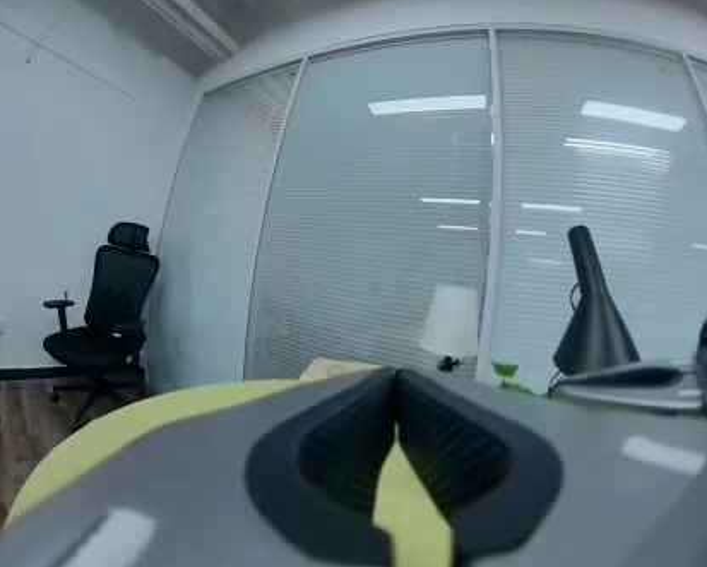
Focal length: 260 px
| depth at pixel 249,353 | 1.303 m |
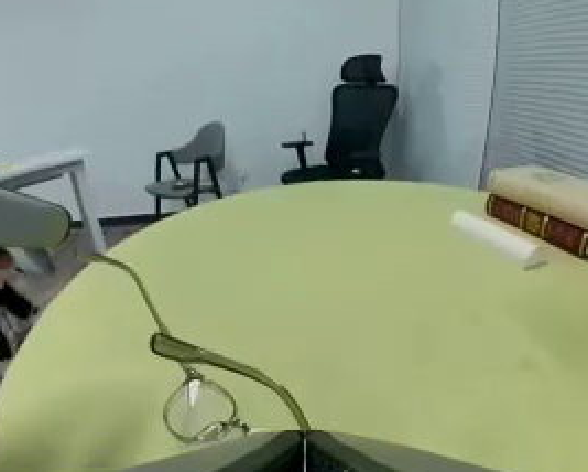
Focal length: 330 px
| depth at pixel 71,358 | 0.283 m |
